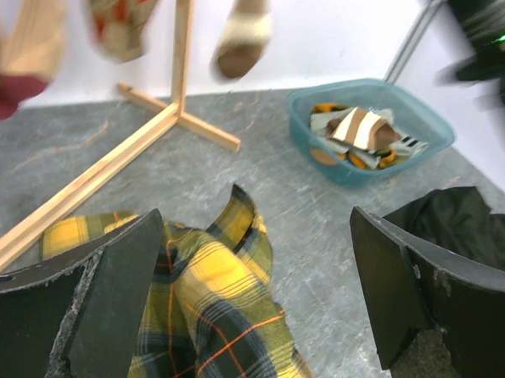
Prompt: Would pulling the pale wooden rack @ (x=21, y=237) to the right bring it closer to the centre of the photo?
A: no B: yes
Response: B

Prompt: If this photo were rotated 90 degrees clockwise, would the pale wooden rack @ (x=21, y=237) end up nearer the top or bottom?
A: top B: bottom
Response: A

